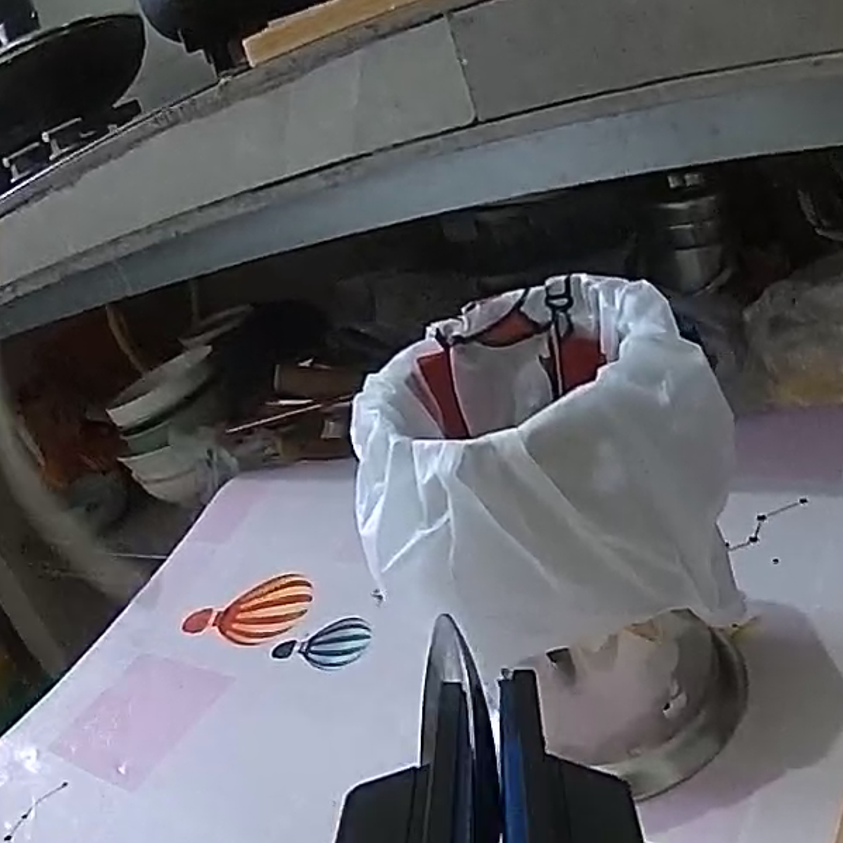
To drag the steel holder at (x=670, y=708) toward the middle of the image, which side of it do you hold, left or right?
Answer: Left.
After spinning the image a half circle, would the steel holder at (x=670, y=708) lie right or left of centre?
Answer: Left.
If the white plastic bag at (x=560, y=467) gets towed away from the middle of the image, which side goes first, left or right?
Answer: Right.
